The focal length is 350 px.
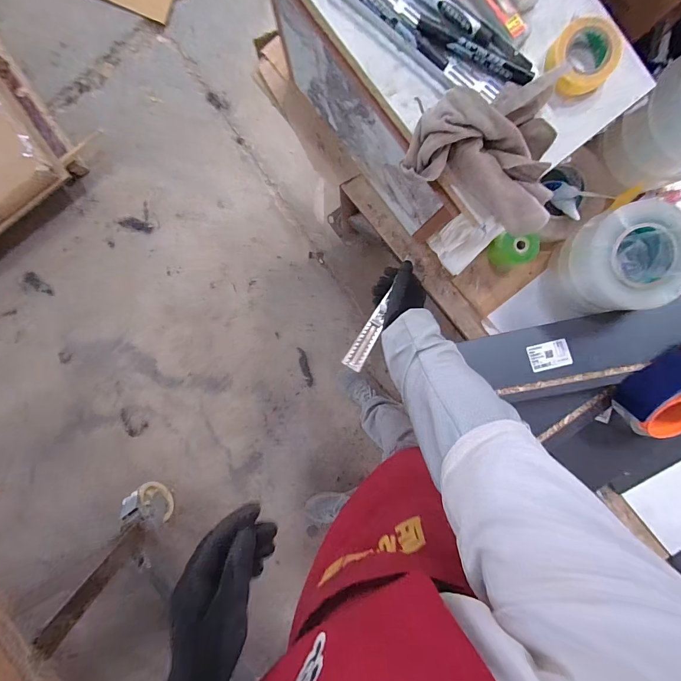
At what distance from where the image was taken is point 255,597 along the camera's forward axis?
48.69 inches

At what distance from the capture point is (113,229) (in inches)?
44.79

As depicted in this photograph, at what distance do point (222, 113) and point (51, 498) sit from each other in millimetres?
1494

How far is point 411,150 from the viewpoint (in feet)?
1.163

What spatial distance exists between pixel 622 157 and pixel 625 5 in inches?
6.97

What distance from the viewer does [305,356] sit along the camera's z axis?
3.919ft

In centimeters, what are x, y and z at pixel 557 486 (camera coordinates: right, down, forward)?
(15.4, 10.3, 24.9)

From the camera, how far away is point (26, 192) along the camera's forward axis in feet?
3.418

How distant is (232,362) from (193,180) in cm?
61.6

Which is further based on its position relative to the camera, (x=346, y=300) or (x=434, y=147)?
(x=346, y=300)

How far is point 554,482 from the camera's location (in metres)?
0.253

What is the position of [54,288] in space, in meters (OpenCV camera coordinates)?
(-0.970, -0.179, 1.174)

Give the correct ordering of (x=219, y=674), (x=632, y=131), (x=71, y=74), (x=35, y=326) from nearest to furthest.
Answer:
1. (x=219, y=674)
2. (x=632, y=131)
3. (x=71, y=74)
4. (x=35, y=326)

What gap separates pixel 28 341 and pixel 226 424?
75.6 cm

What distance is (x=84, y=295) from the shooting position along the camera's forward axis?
1186mm

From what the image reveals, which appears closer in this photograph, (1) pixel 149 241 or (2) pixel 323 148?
(2) pixel 323 148

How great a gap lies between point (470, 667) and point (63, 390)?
5.035 ft

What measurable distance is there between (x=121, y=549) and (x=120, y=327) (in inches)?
26.96

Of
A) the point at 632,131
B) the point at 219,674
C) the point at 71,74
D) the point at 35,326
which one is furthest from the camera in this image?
the point at 35,326

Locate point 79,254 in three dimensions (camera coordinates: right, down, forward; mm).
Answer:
(-875, -292, 1158)

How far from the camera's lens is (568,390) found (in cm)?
55.0

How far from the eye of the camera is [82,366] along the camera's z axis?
1.219 metres
